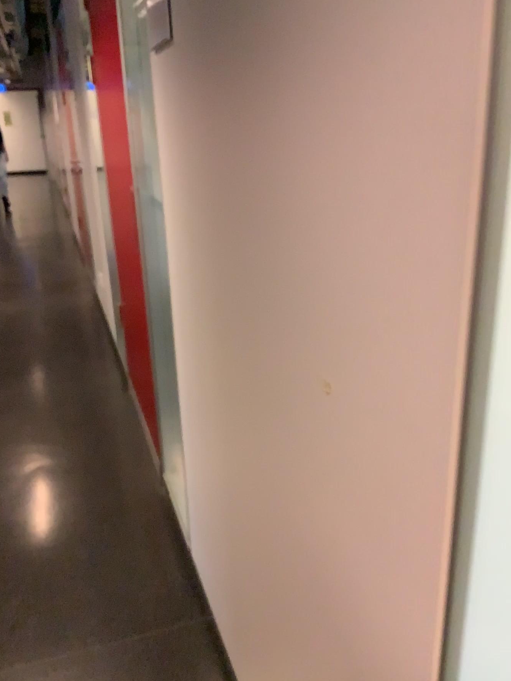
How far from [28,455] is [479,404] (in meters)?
2.55

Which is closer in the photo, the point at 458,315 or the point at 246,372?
the point at 458,315

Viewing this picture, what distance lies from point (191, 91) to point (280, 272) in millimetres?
522

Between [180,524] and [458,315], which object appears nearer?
[458,315]

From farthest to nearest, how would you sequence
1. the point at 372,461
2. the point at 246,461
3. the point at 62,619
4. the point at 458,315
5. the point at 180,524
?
the point at 180,524, the point at 62,619, the point at 246,461, the point at 372,461, the point at 458,315

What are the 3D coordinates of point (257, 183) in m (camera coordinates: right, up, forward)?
(0.00, 0.22, 0.84)

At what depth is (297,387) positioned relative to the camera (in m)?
0.80

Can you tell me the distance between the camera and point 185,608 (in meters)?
1.80

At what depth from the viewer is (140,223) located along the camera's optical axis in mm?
2139

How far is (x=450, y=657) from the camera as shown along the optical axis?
551 millimetres

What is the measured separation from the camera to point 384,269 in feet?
1.80

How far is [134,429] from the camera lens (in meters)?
2.86

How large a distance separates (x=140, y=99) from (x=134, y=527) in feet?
4.70

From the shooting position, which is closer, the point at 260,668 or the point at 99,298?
the point at 260,668

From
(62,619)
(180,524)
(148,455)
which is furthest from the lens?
(148,455)

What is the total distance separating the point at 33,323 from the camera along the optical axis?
14.7 ft

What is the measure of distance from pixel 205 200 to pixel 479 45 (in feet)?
2.55

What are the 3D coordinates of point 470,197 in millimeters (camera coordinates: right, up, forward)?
(147, 98, 420)

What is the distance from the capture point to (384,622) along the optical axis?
2.12ft

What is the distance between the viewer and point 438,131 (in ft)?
1.46

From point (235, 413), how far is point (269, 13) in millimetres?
674

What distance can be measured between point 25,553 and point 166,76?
5.21 ft

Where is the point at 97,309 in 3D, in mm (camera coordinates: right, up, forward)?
(-1238, 242, 4799)
